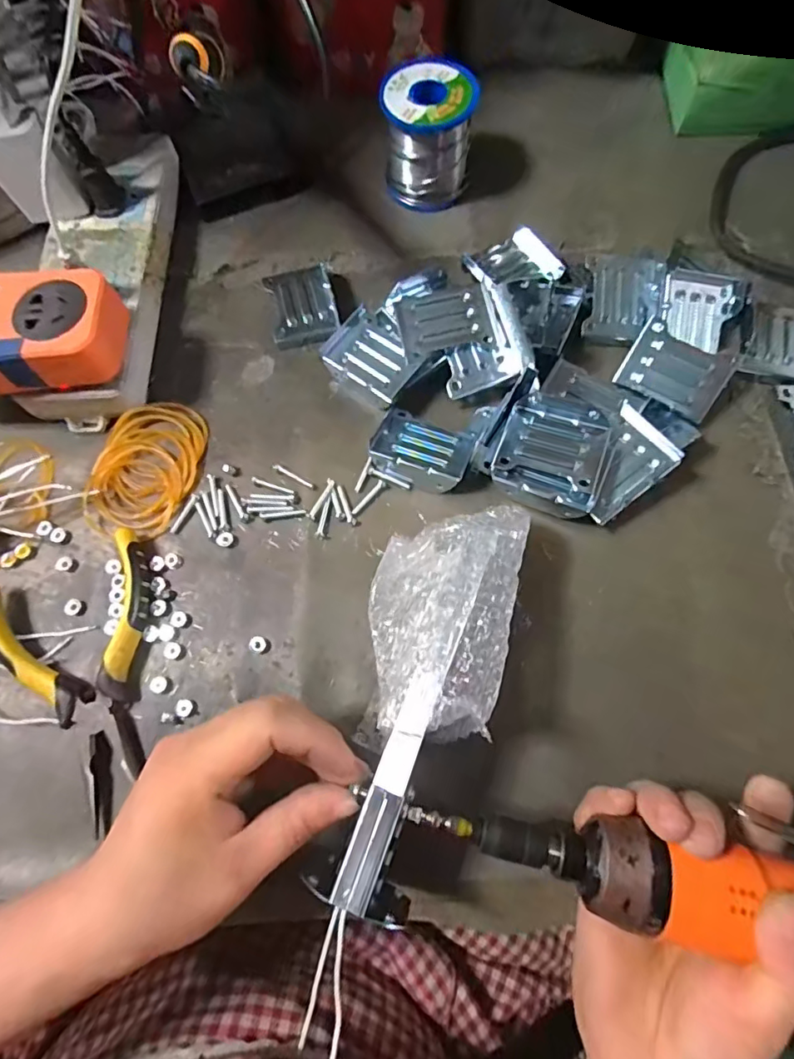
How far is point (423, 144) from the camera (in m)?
0.35
